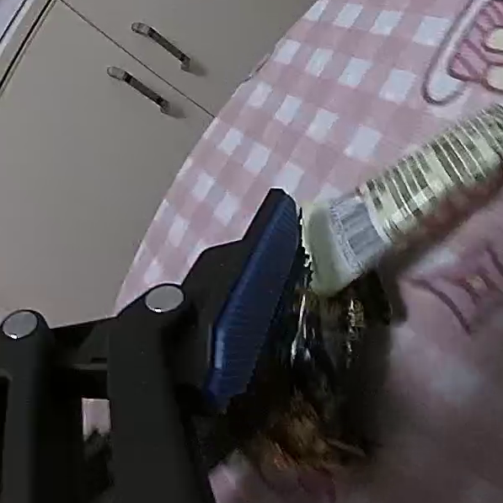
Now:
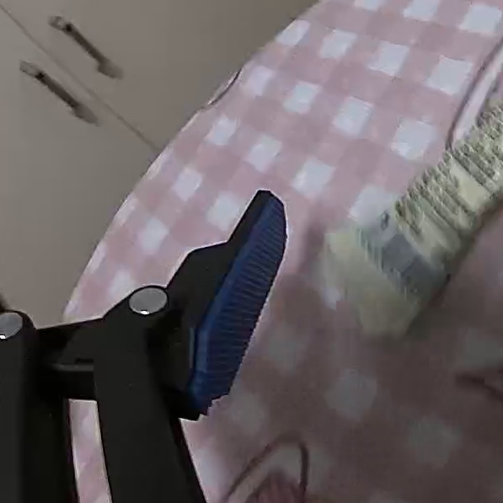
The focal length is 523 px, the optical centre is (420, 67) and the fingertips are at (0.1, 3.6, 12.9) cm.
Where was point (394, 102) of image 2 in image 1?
[387, 57]
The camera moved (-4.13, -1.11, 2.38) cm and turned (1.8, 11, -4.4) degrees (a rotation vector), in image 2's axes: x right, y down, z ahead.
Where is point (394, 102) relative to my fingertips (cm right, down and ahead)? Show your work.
Same point in image 1: (387, 57)
Lens distortion: small
Without the rotation = (387, 57) rotated by (-1.8, -11, 4.4) degrees = (284, 67)
Shift in x = 284 − 394 = -110 px
Pixels from centre = 284 − 420 = -136 px
Depth = (focal length × move right − pixels from centre × move ahead) / shift = (523 × (-4.13) − (-136) × 2.38) / (-110) = (-2159.99 − (-323.68)) / (-110) = -1836.31 / (-110) = 16.7 cm
Right of the camera = (x − centre x) × depth / focal length = (394 − 420) × 16.7 / 523 = -0.8 cm
Down from the camera = (y − centre y) × depth / focal length = (102 − 67) × 16.7 / 523 = 1.1 cm
From the fingertips = (right, down, depth) − fingertips = (-0.8, 1.1, 16.7) − (0.1, 3.6, 12.9) = (-0.9, -2.5, 3.8) cm
Would the fingertips close on that exact spot? no
